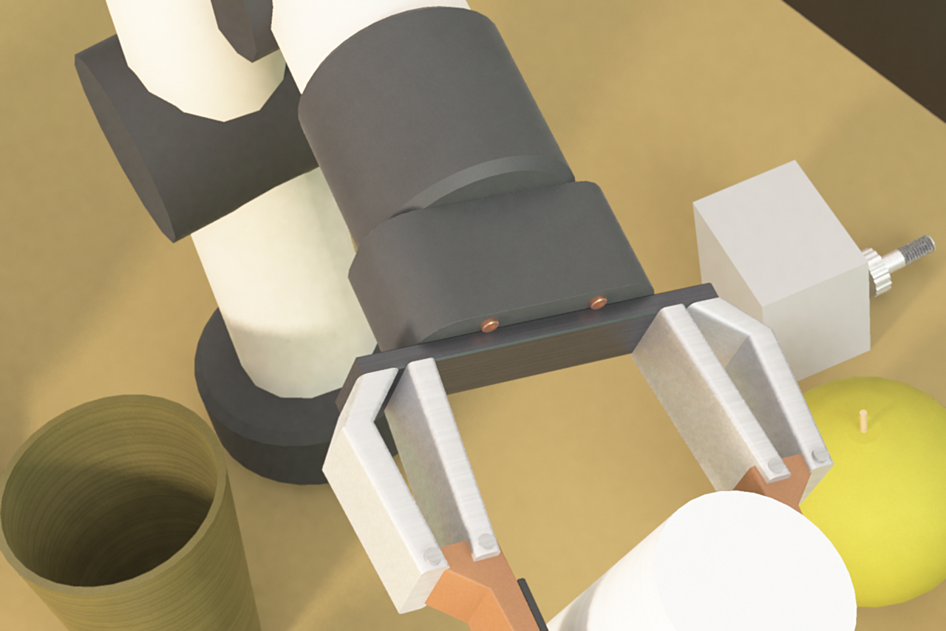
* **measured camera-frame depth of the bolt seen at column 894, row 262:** 88 cm
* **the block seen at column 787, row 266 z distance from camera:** 84 cm
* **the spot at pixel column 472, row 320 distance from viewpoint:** 58 cm
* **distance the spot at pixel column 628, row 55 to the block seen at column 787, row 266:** 20 cm
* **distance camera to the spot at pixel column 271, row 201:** 77 cm
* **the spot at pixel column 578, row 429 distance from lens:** 87 cm
